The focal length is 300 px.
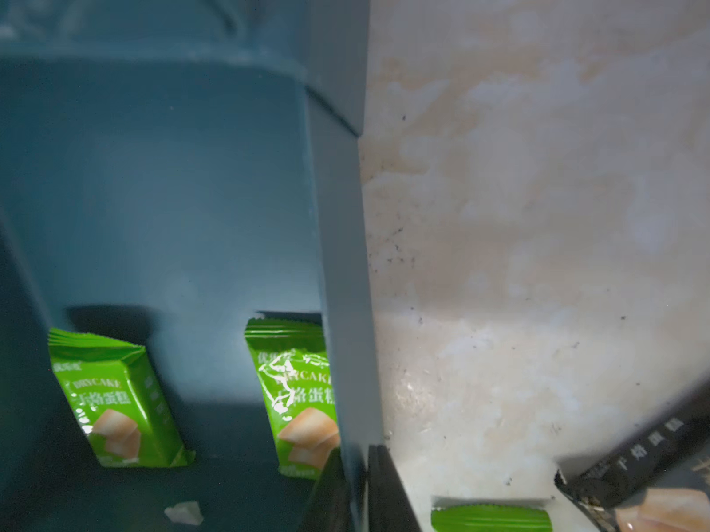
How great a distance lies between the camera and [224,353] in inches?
5.63

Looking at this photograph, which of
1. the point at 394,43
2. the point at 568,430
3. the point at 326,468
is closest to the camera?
the point at 326,468

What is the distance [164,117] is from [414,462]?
18.1cm

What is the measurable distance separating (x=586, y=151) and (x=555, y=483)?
0.13 m

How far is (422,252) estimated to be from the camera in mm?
120

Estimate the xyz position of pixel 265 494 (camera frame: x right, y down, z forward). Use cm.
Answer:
(-4.2, 10.1, 13.9)

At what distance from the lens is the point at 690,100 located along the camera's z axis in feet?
0.30

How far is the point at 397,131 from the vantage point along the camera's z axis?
111mm

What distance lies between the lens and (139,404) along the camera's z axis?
0.14 m

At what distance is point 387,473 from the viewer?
7.6 cm

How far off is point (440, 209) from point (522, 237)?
32mm

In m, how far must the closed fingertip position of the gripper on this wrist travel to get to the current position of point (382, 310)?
0.05

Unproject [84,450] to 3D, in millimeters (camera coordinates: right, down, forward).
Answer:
(-147, 93, 162)

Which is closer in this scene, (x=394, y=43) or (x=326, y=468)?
(x=326, y=468)

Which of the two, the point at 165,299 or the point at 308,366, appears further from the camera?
the point at 165,299

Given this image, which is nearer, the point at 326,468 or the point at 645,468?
the point at 326,468

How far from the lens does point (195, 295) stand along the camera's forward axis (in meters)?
0.14

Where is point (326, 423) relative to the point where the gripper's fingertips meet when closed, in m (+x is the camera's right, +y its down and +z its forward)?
(-0.019, 0.009, 0.034)

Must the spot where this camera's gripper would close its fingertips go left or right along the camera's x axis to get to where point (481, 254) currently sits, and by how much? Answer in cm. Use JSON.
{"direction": "right", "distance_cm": 4.2}

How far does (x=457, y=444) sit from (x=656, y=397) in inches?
3.21

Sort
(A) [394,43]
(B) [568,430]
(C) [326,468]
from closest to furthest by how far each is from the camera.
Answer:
(C) [326,468]
(A) [394,43]
(B) [568,430]

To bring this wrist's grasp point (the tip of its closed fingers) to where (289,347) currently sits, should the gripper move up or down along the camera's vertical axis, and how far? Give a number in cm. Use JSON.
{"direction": "up", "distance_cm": 2.3}

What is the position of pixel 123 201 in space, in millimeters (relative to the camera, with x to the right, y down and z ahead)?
(-99, -26, 130)

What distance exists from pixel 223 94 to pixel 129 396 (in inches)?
5.09

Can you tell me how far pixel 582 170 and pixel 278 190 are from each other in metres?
0.11

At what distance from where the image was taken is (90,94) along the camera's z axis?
0.12m

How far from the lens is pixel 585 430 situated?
0.12m
